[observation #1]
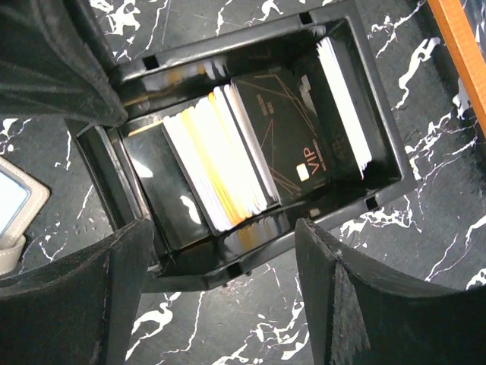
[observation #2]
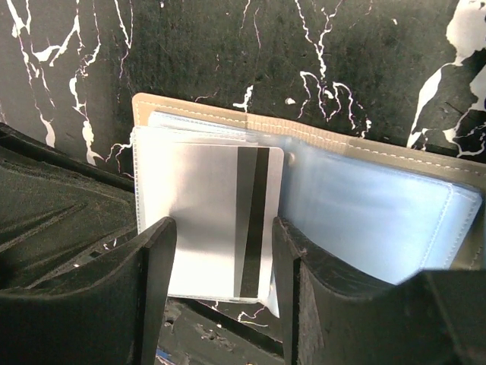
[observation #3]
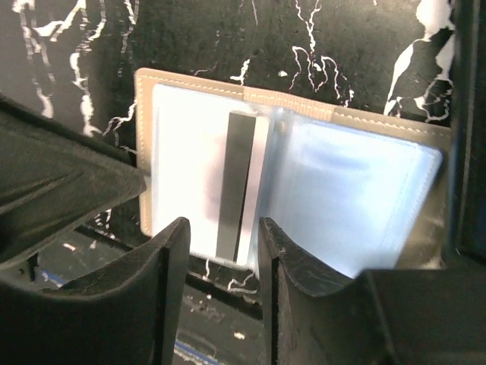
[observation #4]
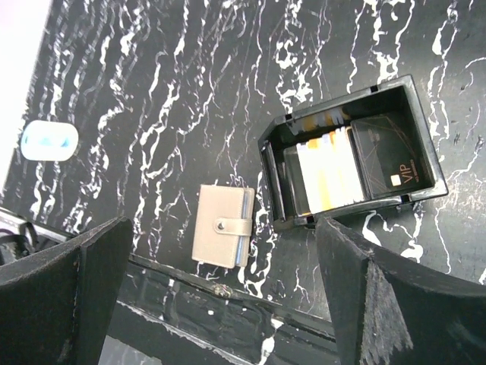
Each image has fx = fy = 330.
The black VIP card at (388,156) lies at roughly 14.2 inches from the camera.
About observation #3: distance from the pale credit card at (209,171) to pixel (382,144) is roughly 3.3 inches
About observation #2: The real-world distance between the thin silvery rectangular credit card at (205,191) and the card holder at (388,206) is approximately 3.2 inches.
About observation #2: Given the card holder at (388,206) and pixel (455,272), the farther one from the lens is the card holder at (388,206).
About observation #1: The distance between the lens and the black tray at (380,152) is 8.2 inches.
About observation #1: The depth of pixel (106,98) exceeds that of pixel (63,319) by 3.4 inches.
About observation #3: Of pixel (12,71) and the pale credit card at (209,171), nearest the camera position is the pale credit card at (209,171).
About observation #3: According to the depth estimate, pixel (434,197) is 5.8 inches from the camera.
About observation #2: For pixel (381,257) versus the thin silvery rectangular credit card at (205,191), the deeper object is the thin silvery rectangular credit card at (205,191).
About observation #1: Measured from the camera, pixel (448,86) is 11.1 inches away.
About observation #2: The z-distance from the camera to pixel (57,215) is 5.5 inches.
